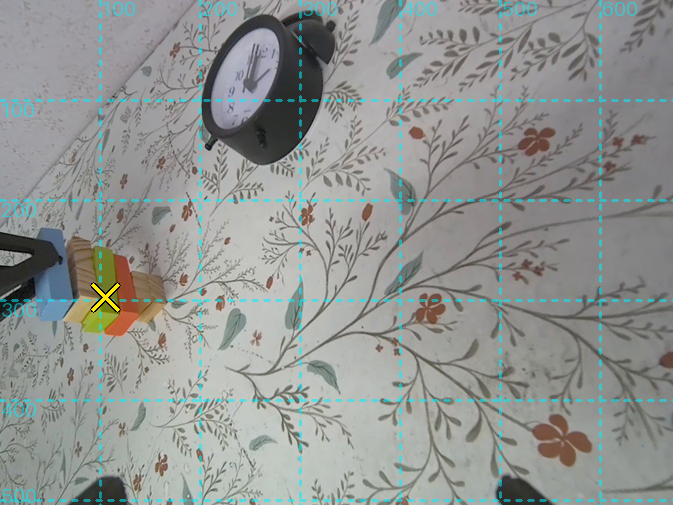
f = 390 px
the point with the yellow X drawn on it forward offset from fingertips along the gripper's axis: 20.5 centimeters
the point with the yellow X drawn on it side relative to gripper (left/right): left
